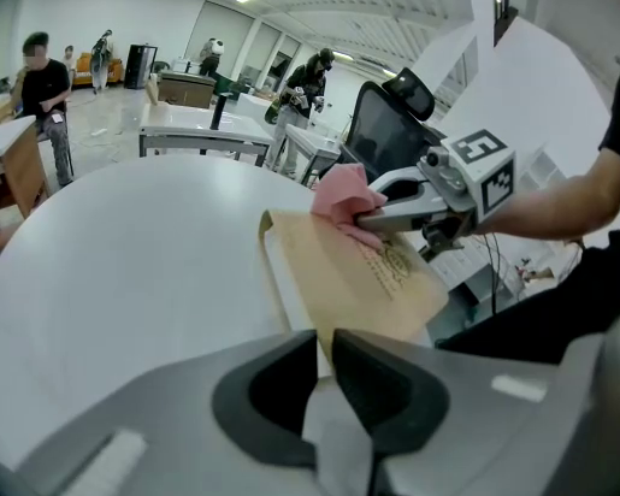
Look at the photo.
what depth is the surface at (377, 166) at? about 1.02m
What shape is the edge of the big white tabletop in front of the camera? Its edge is curved and looks rounded.
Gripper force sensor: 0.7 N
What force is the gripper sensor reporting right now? The gripper force sensor is reporting 0.7 N.
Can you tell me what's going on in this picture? A hand-held gripper is holding a pink cloth against a brown paper item on a white table, with several people and desks in the bright room behind.
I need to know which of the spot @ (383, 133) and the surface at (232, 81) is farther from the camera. the surface at (232, 81)
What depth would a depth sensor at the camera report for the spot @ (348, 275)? about 0.16m
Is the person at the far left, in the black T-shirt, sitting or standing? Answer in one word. Sitting
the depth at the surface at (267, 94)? about 4.38m
